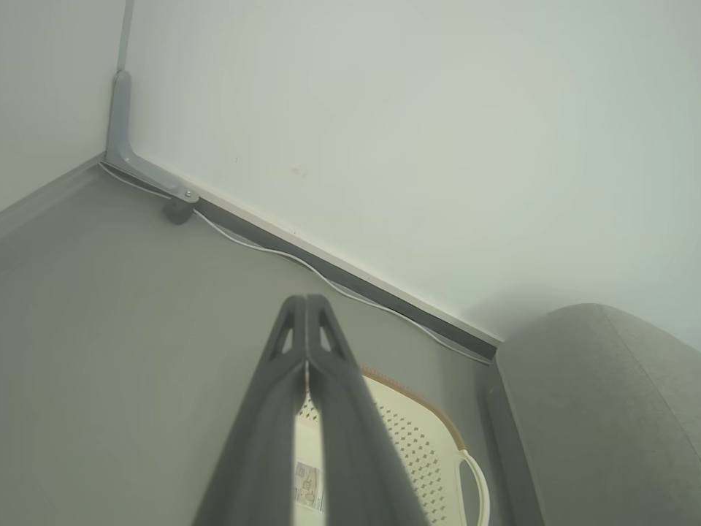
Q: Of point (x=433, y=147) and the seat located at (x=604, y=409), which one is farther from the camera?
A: Point (x=433, y=147).
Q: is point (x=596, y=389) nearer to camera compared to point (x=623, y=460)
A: Nope.
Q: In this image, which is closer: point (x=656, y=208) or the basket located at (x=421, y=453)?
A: The basket located at (x=421, y=453).
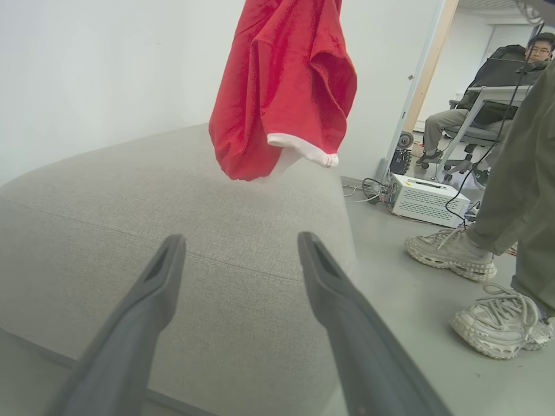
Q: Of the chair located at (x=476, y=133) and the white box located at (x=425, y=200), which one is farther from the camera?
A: The chair.
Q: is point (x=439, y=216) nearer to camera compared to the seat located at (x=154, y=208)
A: Nope.
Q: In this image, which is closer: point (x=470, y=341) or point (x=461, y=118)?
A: Point (x=470, y=341).
